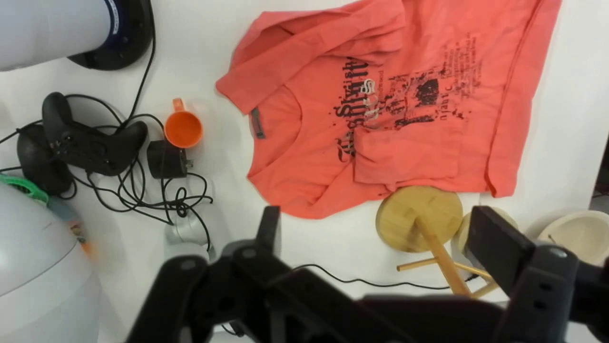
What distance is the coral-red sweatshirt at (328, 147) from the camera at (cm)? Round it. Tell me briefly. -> The estimated depth of the coral-red sweatshirt at (328, 147) from the camera is 60cm.
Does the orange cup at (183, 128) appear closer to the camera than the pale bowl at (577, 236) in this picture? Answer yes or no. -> Yes.
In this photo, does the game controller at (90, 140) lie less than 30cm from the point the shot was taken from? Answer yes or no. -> No.
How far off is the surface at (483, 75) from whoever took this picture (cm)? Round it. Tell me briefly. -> The z-distance from the camera to the surface at (483, 75) is 56cm.
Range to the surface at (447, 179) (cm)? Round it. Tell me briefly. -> The range from the camera to the surface at (447, 179) is 64cm.
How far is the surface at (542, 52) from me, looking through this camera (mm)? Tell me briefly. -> The camera is separated from the surface at (542, 52) by 538mm.
